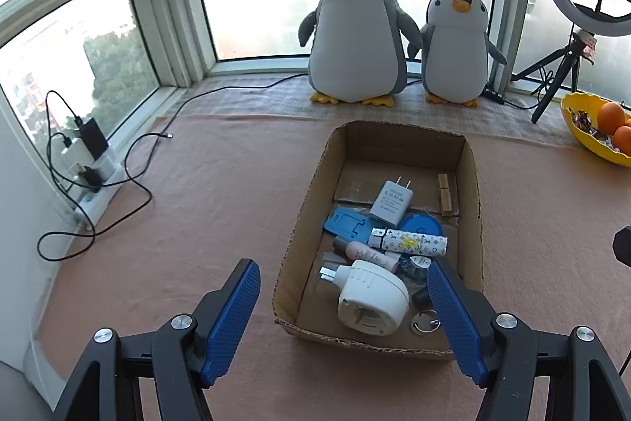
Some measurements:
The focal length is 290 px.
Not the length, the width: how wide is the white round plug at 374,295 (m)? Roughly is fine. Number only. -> 0.06
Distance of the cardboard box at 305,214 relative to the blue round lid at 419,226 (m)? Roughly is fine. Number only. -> 0.12
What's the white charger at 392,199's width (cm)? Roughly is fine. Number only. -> 4
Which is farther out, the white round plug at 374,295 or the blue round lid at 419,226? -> blue round lid
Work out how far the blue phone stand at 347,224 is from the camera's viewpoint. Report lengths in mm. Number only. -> 334
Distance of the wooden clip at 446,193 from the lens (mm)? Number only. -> 341
